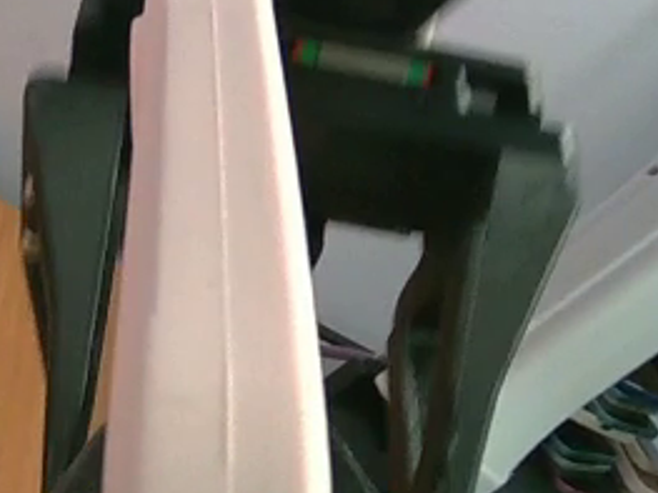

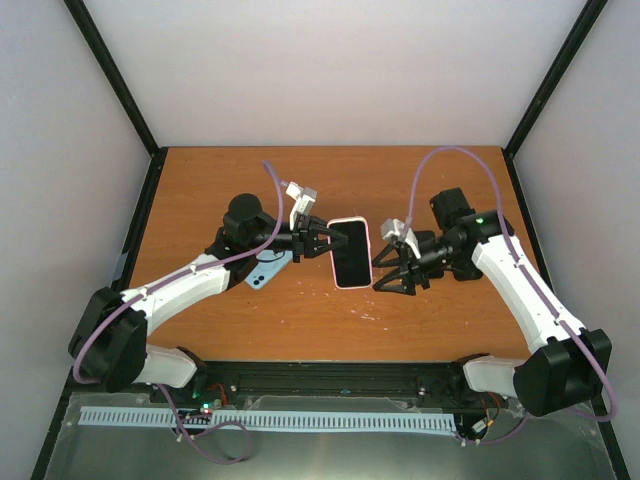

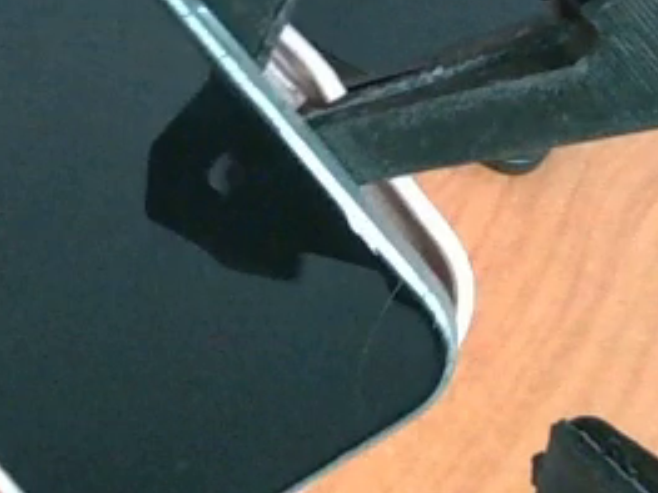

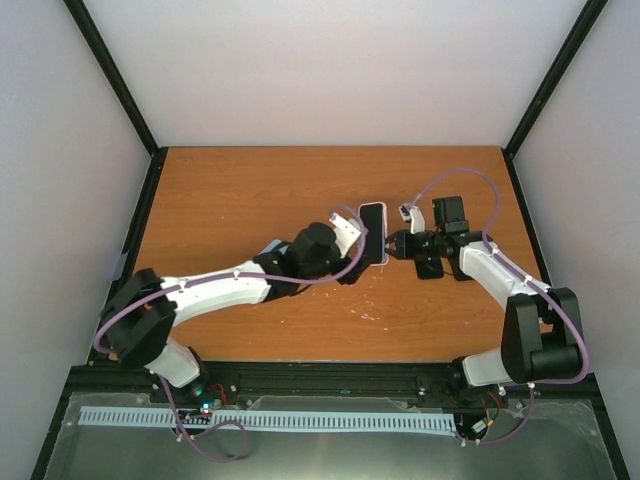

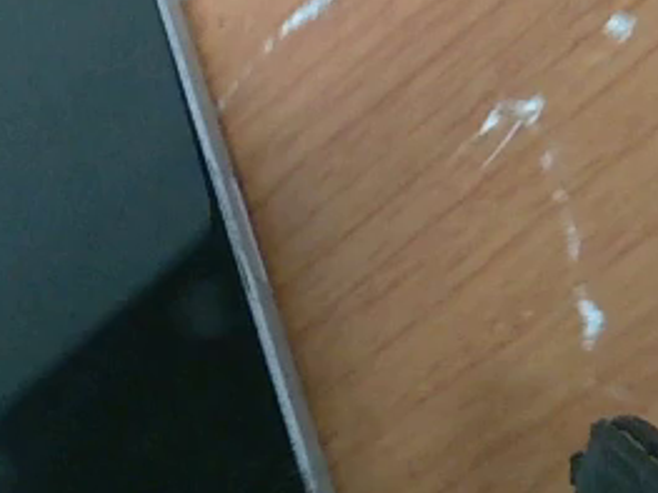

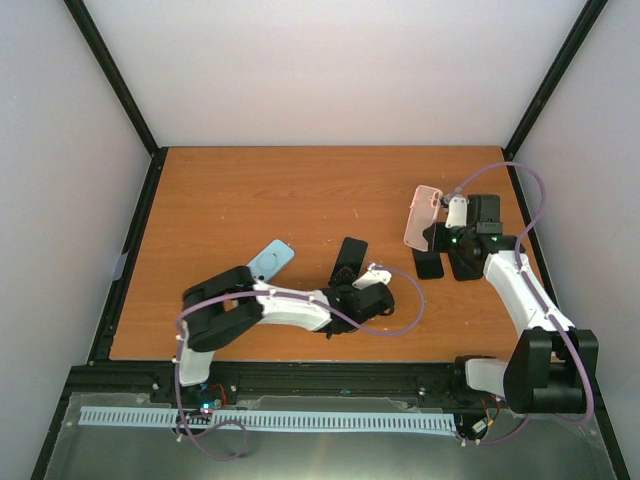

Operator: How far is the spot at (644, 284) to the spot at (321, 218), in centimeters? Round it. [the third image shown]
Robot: 18 cm
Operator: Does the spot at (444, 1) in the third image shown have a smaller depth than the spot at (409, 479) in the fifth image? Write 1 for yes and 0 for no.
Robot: 0
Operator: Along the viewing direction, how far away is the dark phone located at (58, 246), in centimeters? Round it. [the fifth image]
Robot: 15 cm
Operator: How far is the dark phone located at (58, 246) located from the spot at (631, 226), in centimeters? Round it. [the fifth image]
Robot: 8 cm
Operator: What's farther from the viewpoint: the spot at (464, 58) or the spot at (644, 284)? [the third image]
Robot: the spot at (644, 284)
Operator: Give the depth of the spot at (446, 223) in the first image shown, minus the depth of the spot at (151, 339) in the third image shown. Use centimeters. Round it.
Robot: 7 cm
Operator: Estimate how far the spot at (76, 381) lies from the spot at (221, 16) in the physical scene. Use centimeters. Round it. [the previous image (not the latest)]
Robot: 6 cm
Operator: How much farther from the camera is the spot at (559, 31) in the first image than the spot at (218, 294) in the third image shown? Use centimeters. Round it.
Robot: 57 cm
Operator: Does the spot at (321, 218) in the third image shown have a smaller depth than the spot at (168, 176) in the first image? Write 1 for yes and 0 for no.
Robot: 0
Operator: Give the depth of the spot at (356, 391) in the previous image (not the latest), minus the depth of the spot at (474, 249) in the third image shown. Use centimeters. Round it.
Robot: -14 cm
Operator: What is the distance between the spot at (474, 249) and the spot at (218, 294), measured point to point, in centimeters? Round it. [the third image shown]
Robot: 16 cm
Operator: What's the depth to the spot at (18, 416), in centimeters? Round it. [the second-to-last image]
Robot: 15 cm
